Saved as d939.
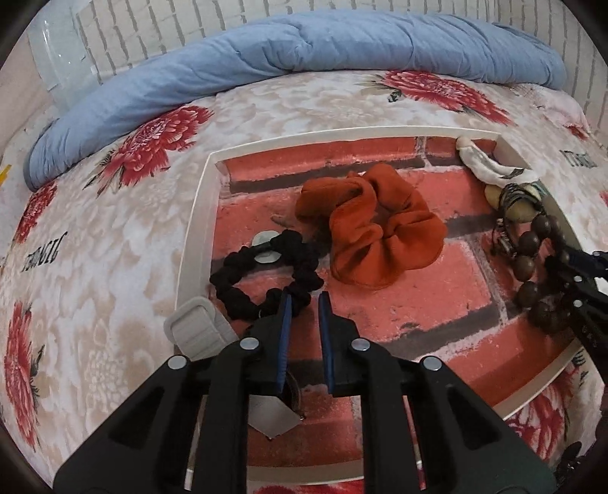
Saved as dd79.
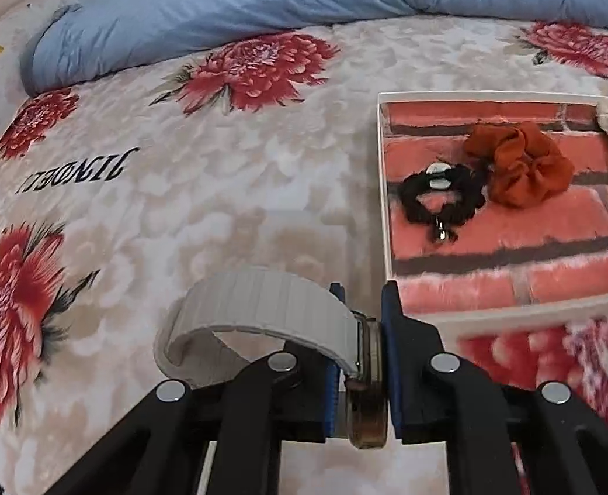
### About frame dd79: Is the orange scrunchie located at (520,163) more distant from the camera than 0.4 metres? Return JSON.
{"estimate": false}

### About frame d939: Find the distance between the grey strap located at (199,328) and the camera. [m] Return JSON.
{"estimate_m": 0.088}

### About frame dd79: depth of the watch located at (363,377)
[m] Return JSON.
{"estimate_m": 0.089}

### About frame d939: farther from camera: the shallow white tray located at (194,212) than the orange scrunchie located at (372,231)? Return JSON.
{"estimate": true}

